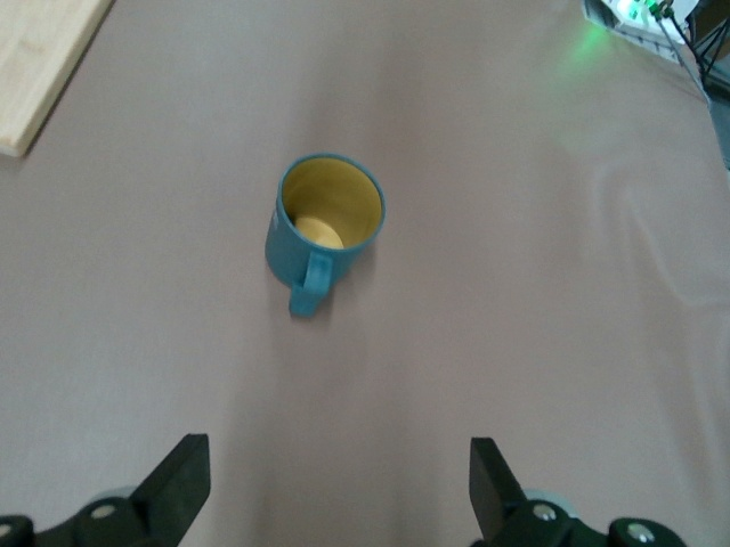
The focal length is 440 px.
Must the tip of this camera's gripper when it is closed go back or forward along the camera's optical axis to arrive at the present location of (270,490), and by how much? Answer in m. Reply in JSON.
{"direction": "forward", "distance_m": 0.154}

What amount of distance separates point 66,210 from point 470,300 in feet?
1.18

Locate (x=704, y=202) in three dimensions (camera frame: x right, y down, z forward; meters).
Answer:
(0.504, -0.114, 0.658)

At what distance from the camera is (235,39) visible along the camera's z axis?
464 mm

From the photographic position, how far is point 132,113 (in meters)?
0.39

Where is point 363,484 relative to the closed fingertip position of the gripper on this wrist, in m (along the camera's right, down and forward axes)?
(0.006, 0.098, 0.177)

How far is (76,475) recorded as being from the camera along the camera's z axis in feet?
0.93

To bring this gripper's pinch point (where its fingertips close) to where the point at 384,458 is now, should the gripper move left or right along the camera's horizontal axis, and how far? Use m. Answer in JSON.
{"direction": "right", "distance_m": 0.023}

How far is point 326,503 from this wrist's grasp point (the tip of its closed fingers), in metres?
0.20

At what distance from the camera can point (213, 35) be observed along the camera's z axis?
17.94 inches

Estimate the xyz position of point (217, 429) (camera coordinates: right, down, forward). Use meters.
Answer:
(-0.110, 0.110, 0.321)

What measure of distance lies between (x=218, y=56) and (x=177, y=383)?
1.077 ft

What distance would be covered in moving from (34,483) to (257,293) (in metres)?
0.19

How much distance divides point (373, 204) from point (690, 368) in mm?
444

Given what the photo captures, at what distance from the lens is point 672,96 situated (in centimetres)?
75.1

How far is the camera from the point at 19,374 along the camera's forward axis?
293mm

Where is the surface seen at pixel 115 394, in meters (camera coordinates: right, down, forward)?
(-0.177, 0.082, 0.307)

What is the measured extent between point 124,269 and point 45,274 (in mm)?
52

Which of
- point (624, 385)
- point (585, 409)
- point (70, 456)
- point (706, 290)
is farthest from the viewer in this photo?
point (706, 290)

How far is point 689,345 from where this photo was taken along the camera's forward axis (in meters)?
0.53

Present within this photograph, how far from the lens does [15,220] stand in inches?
12.89

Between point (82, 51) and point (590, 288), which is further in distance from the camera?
point (590, 288)

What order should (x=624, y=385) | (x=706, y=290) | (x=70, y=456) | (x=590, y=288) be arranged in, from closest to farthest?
(x=70, y=456)
(x=624, y=385)
(x=590, y=288)
(x=706, y=290)

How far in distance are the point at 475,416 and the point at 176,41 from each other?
46.2cm

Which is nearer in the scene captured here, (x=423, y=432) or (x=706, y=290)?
(x=423, y=432)

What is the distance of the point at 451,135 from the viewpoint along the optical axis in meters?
0.52
